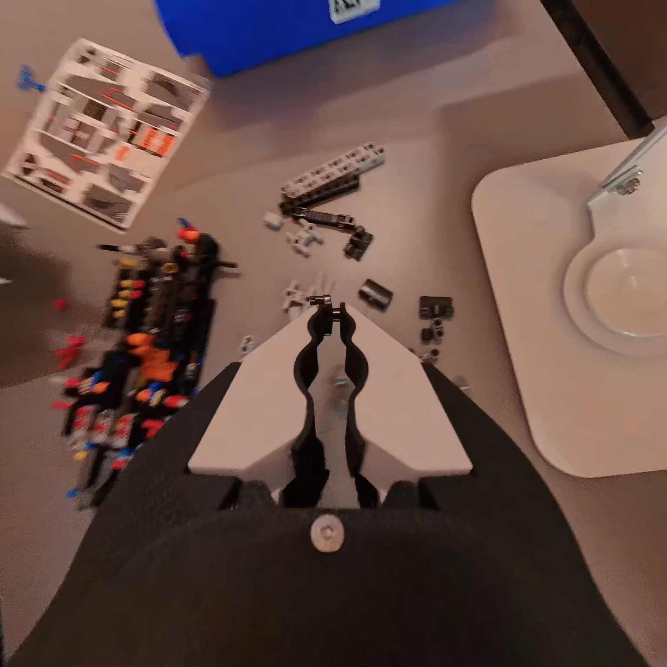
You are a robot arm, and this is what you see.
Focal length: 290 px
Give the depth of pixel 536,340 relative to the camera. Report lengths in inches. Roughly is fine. 8in.
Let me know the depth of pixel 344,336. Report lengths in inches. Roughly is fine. 5in.
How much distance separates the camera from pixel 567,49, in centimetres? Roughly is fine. 24cm.
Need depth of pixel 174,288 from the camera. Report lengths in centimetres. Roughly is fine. 22cm.
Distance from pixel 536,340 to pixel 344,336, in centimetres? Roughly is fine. 16cm.
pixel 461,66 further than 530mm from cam No.
